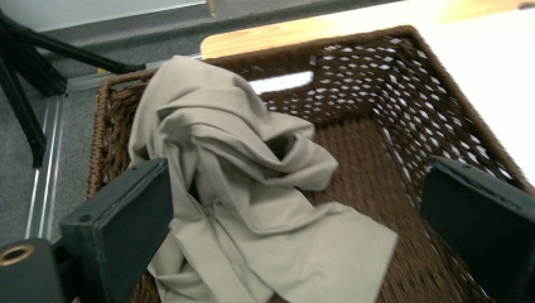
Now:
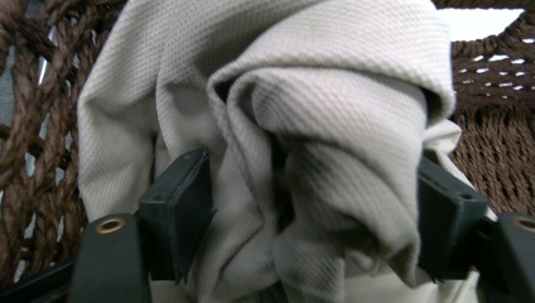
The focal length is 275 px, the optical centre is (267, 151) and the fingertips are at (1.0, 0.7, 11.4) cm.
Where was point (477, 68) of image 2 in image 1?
[315, 96]
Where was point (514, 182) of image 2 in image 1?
[363, 153]
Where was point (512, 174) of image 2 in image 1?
[363, 149]
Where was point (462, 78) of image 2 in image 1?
[312, 102]
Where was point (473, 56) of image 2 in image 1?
[305, 91]
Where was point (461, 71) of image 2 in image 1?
[307, 99]
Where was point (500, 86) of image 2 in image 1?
[339, 102]
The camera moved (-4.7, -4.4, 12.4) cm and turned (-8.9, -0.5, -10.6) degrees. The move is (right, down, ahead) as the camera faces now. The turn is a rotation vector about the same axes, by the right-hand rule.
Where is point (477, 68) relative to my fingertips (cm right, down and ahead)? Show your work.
In image 1: (315, 96)
Lens distortion: small
Without the rotation = (315, 96) rotated by (8.9, 0.5, 10.6) degrees = (333, 61)
Shift in x = 333 - 477 = -144 px
Pixels from centre = 333 - 267 = 66 px
Depth = (focal length × move right - pixels from centre × move ahead) / shift = (275 × (-4.7) - 66 × 12.4) / (-144) = (-1292.5 - 818.4) / (-144) = -2110.9 / (-144) = 14.7 cm
Right of the camera ≈ 11.4 cm
Down from the camera ≈ -4.5 cm
Offset = (right, down, depth) - fingertips = (11.4, -4.5, 14.7) - (1.0, 0.7, 11.4) = (10.4, -5.2, 3.3) cm
Is that point where the fingertips would close? no
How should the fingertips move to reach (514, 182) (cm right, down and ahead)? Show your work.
In image 1: (363, 153)
Lens distortion: small
Without the rotation = (363, 153) rotated by (8.9, 0.5, 10.6) degrees = (368, 128)
Shift in x = 368 - 514 = -146 px
Pixels from centre = 368 - 267 = 101 px
Depth = (focal length × move right - pixels from centre × move ahead) / shift = (275 × (-4.7) - 101 × 12.4) / (-146) = (-1292.5 - 1252.4) / (-146) = -2544.9 / (-146) = 17.4 cm
Right of the camera ≈ 15.8 cm
Down from the camera ≈ 2.0 cm
Offset = (right, down, depth) - fingertips = (15.8, 2.0, 17.4) - (1.0, 0.7, 11.4) = (14.8, 1.3, 6.0) cm
Is that point where the fingertips would close? no
